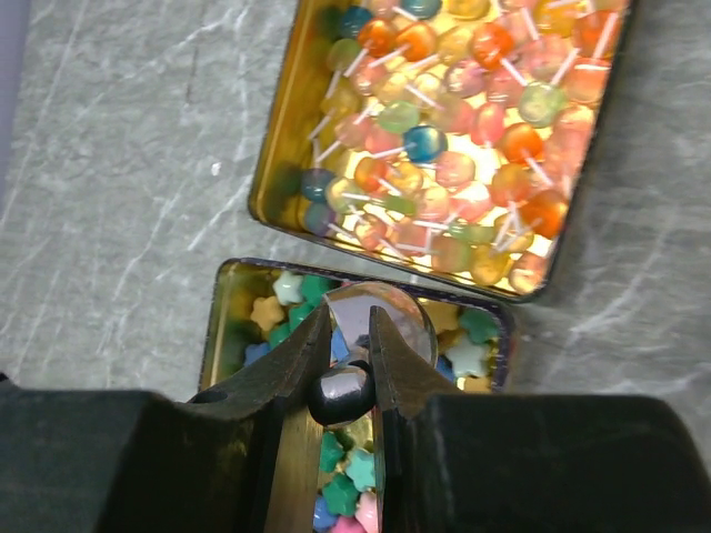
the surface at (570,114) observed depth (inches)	8.5
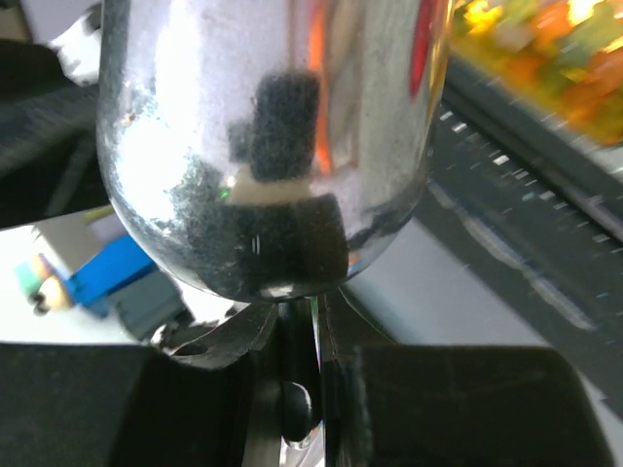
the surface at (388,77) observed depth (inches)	2.6
